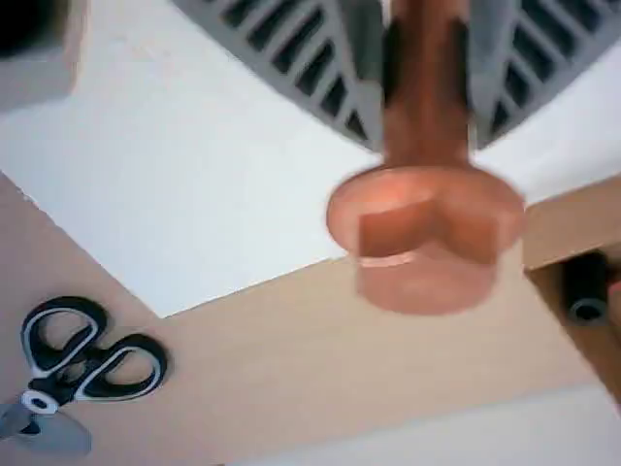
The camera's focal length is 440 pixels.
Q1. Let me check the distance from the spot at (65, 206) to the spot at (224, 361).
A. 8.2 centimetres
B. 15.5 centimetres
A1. B

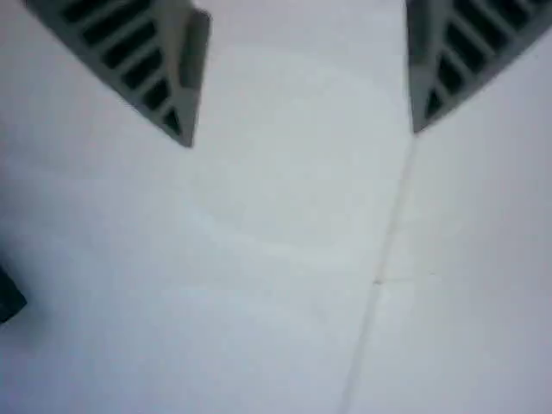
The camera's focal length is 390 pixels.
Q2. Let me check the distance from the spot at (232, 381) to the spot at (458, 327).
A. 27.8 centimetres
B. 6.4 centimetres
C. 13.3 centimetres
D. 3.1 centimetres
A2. C

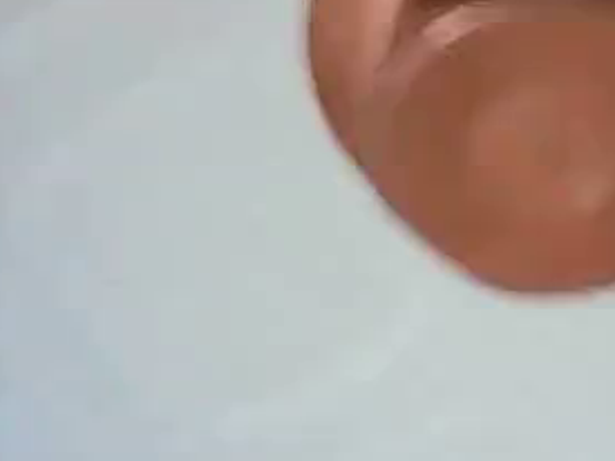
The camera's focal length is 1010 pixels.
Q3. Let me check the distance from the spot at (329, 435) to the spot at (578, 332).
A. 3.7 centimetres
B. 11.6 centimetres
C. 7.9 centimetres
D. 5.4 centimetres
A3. C

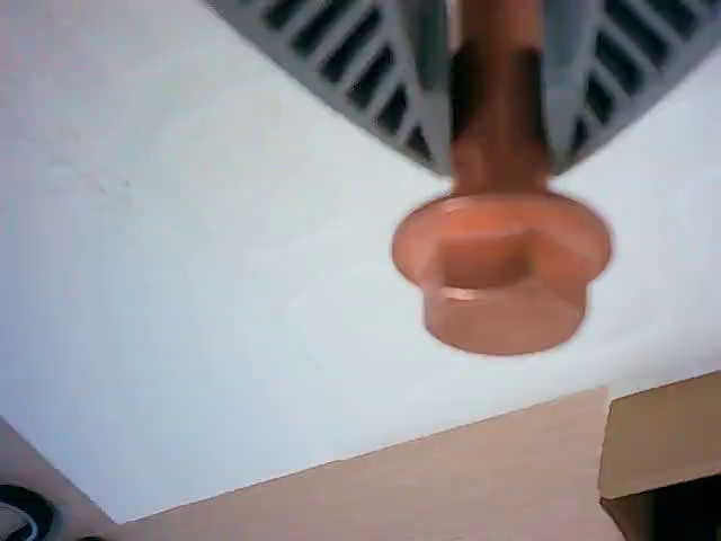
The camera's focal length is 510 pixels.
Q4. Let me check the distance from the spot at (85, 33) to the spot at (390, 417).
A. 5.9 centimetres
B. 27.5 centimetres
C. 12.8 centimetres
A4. B

